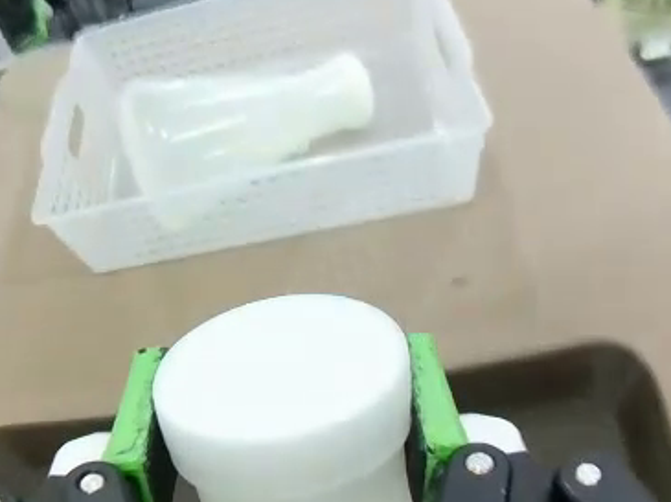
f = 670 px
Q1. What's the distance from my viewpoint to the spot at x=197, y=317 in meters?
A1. 0.412

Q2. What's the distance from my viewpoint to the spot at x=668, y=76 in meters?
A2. 1.652

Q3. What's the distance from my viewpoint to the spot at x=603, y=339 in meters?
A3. 0.354

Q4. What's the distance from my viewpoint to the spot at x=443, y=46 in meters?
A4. 0.437

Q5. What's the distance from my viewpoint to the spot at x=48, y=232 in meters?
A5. 0.480

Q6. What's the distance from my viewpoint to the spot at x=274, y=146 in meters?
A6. 0.443

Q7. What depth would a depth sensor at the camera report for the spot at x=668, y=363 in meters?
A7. 0.338

